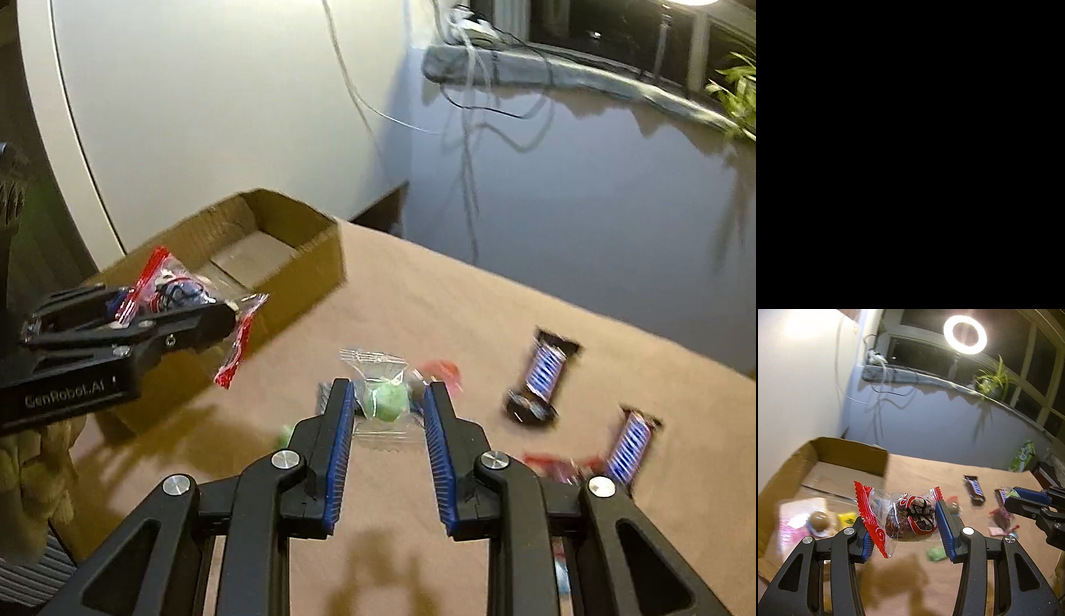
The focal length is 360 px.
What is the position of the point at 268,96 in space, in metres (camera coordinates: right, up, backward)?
(-0.154, 0.293, -0.421)

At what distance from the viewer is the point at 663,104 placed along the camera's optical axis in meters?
0.37

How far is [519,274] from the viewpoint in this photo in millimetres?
766

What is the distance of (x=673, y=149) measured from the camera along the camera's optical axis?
1.322 feet

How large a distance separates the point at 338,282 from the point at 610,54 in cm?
130.8

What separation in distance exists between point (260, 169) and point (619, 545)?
53.9cm

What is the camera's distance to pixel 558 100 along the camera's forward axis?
49.5 centimetres

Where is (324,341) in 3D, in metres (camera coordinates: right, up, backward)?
(-0.045, -0.028, -0.298)

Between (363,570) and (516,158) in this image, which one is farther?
(516,158)

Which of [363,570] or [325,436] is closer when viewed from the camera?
[325,436]

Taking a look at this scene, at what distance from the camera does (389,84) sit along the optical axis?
60.6 centimetres

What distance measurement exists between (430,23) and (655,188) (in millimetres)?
571

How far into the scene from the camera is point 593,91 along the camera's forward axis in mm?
439

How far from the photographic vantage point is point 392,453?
0.23m

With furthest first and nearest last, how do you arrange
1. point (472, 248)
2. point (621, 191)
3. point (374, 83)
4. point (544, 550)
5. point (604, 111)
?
point (472, 248) → point (374, 83) → point (621, 191) → point (604, 111) → point (544, 550)

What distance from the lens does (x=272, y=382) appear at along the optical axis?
0.887 ft

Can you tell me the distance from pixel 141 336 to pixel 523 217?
0.71 metres

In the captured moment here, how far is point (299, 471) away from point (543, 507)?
0.05 metres

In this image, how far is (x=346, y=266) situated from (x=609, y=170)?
19.98 inches

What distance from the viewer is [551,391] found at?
0.23 metres

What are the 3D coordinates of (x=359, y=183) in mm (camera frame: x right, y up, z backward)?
(-36, 242, -669)

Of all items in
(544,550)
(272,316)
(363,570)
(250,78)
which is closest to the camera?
(544,550)

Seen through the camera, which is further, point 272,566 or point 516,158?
point 516,158
